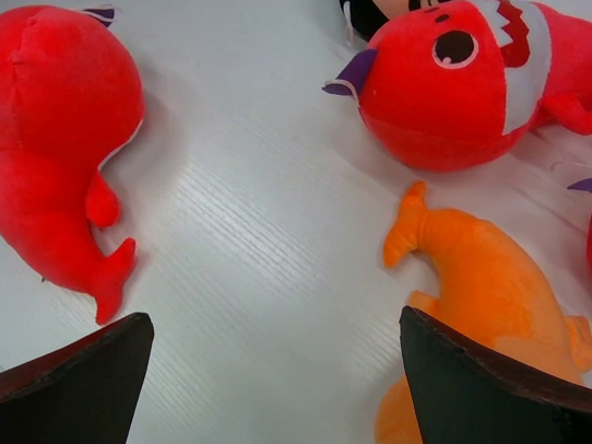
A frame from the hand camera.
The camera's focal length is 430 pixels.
1. If the gripper were directly over the orange toy at (x=497, y=299) but should be over the red toy at (x=55, y=102), which way should it shift to correct the error, left or right?
Left.
2. After turning the printed photo 360 degrees, which side of the orange toy at (x=497, y=299) is the tail fin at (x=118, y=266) on, right or left?
Left.
3. With sorted(objs, key=lambda o: o.x), would the tail fin appear before or after a detection at the image's centre column?
Before.
4. Which side edge of the image is the red toy at (x=55, y=102) close to, left or right?
Left.
